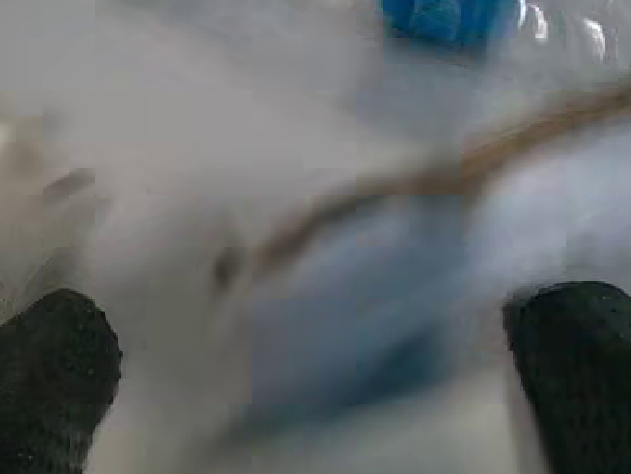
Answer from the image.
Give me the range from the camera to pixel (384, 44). The estimated depth of pixel (384, 44) from the camera is 16.0 centimetres.
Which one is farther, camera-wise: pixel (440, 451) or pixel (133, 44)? In terms of distance to the camera, between pixel (440, 451) and pixel (133, 44) the larger belongs to pixel (133, 44).
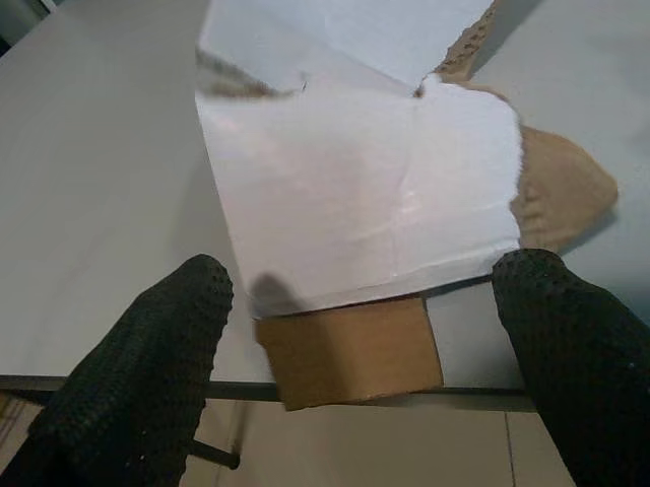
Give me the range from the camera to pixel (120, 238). The estimated depth of pixel (120, 238) from the camera is 18.7 centimetres.
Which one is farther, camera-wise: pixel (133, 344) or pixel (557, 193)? In terms of distance to the camera, between pixel (133, 344) and pixel (557, 193) the larger belongs to pixel (557, 193).
